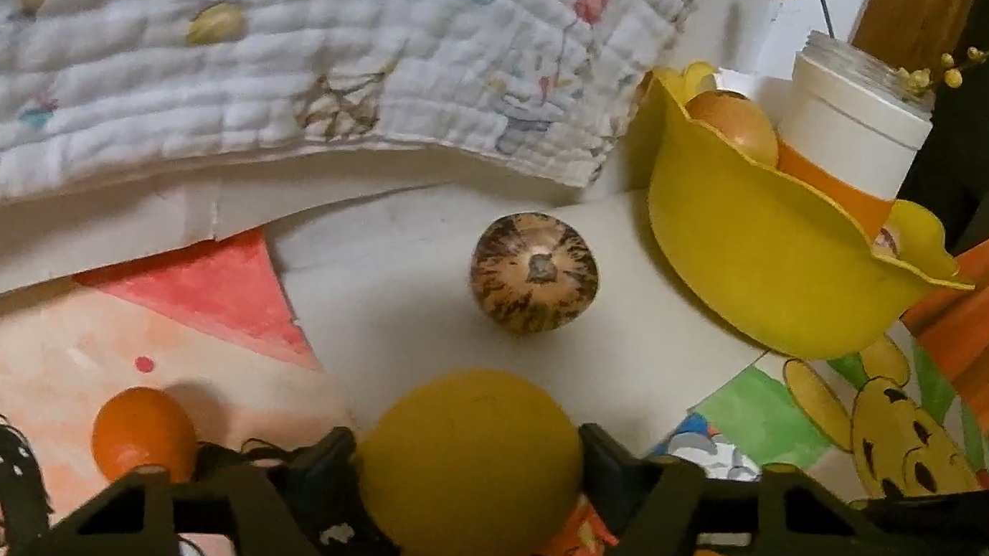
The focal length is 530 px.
Is it true that the yellow bowl at x=764, y=247 is anywhere but the right half of the image?
[a] no
[b] yes
Answer: a
If you stood in front of the camera, facing it, which way, right or left, would you turn your head to look straight at the small orange at x=142, y=425?
[a] right
[b] left
Answer: a
To close the gap between the round yellow fruit at x=468, y=470 and the small orange at x=142, y=425 by moving only the round yellow fruit at x=468, y=470, which way should the arm slide it in the image, right or left?
[a] left
[b] right
Answer: a
